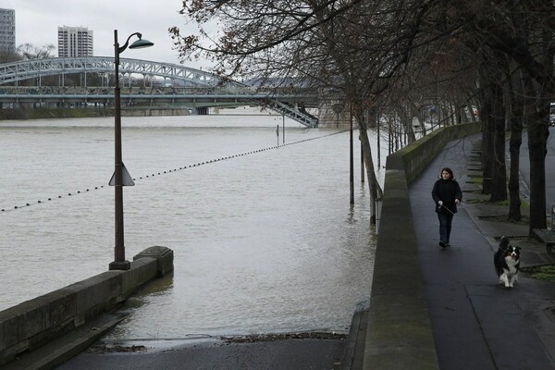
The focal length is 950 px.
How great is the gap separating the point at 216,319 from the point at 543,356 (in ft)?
27.6

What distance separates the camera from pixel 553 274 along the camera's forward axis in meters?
14.5

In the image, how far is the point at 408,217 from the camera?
14.4 meters

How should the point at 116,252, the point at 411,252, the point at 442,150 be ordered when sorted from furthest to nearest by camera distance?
1. the point at 442,150
2. the point at 116,252
3. the point at 411,252

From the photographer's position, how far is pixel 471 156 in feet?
145

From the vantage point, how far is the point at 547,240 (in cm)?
1579

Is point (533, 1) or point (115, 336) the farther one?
point (115, 336)

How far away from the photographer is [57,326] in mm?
13930

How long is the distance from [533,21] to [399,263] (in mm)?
4818

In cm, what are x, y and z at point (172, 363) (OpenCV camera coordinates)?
(-146, 247, 1325)

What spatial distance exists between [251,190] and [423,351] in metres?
37.5

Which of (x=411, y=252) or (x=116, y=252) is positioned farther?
(x=116, y=252)

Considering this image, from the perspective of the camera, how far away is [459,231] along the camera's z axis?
19094mm

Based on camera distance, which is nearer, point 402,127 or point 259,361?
point 259,361

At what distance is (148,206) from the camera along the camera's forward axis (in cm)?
3644

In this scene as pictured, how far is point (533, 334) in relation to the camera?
10586 millimetres

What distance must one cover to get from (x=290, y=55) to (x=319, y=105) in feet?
30.6

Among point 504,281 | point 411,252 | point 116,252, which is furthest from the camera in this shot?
point 116,252

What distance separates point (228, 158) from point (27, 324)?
181 ft

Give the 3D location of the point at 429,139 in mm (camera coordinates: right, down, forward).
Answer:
(6249, -1880, 39219)

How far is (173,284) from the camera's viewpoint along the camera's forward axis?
2031 cm

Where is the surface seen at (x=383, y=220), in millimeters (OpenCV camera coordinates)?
(1587, 534, 14312)

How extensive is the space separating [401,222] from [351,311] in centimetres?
410
